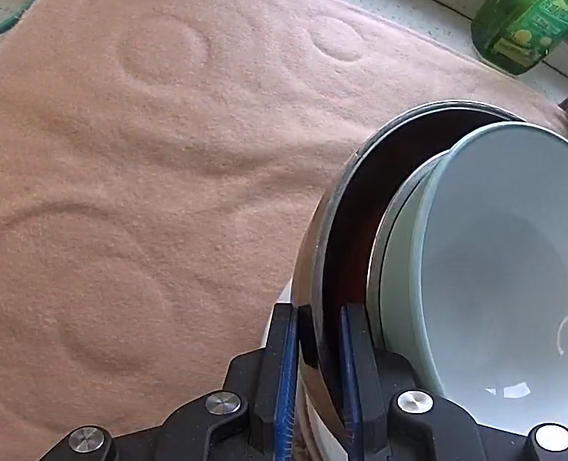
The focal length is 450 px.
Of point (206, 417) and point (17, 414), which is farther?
point (17, 414)

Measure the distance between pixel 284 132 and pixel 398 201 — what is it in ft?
0.59

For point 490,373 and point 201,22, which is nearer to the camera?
point 490,373

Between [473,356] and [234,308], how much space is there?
13.5cm

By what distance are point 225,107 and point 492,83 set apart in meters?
0.28

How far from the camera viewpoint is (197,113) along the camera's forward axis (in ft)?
0.88

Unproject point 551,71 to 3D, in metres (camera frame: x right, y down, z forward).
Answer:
(0.378, -0.222, 0.521)

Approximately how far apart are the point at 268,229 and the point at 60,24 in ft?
0.66

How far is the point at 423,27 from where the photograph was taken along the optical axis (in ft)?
1.46

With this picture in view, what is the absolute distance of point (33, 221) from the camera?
216 millimetres

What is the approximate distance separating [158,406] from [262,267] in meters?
0.10

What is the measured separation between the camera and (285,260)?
0.26 meters

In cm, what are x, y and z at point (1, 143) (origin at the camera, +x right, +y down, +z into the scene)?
(-16.8, -4.7, 22.2)

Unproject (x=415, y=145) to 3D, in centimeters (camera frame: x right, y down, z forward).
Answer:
(4.4, -2.8, 14.2)

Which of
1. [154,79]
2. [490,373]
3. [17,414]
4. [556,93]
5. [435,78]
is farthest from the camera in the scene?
[556,93]

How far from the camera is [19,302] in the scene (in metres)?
0.20

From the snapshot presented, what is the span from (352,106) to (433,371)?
9.96 inches

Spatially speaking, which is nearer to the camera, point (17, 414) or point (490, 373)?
point (490, 373)

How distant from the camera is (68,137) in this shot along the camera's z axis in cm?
23.8

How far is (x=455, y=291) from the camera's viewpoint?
0.446 ft

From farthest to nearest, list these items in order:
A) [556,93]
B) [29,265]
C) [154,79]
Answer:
[556,93], [154,79], [29,265]

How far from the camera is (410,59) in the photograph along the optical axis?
36.2 cm

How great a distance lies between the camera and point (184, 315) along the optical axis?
0.23 meters
